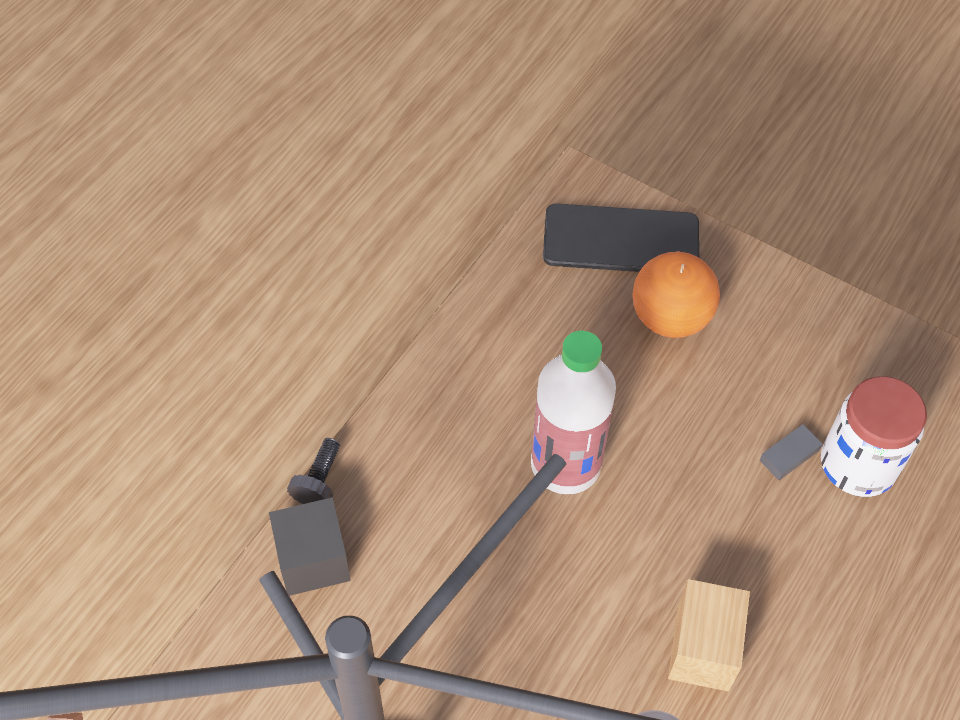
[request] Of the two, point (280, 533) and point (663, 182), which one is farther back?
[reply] point (663, 182)
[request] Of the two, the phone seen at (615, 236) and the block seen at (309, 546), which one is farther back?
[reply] the phone
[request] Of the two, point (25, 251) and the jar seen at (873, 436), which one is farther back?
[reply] point (25, 251)
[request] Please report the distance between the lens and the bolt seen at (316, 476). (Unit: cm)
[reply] approx. 115.9cm
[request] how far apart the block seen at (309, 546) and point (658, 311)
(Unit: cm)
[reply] approx. 37.7cm
